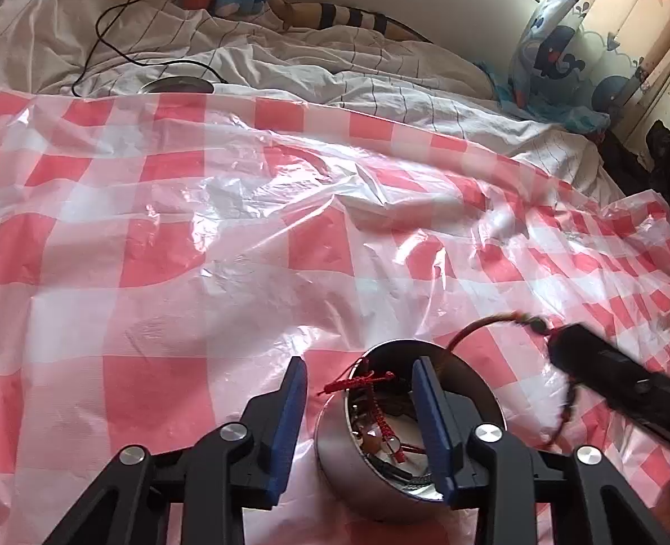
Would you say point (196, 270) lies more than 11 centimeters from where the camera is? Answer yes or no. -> Yes
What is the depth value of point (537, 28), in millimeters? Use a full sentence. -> Seen from the camera, point (537, 28) lies at a depth of 638 millimeters.
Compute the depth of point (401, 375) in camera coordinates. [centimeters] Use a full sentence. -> The distance between the lens and point (401, 375) is 20.2 centimeters.
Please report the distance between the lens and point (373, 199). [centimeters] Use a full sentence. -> Point (373, 199) has a depth from the camera of 30.3 centimeters.
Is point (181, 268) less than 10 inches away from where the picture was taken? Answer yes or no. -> Yes
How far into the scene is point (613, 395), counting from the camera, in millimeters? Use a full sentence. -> Point (613, 395) sits 86 millimeters from the camera.
